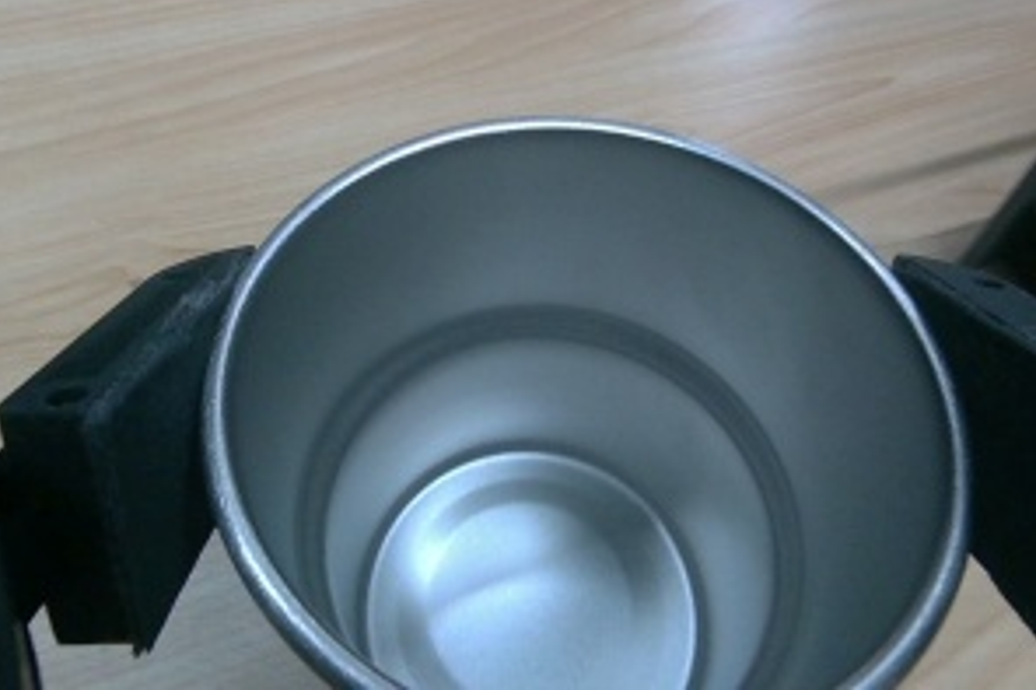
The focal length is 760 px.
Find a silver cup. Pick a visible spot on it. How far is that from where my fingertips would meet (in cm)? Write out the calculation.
Where the fingertips would meet: at (562, 320), depth ≈ 11.4 cm
Silver cup: at (582, 436), depth ≈ 12.2 cm
Ahead = object depth − fingertip depth = 12.2 − 11.4 = 0.8 cm
Right of the fingertips ≈ 0.4 cm
Down from the fingertips ≈ 1.9 cm
Distance = √(ahead² + right² + down²) = √(0.8² + 0.4² + 1.9²) = 2.1 cm
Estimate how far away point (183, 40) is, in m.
0.274
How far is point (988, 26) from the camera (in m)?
0.321
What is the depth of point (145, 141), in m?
0.238
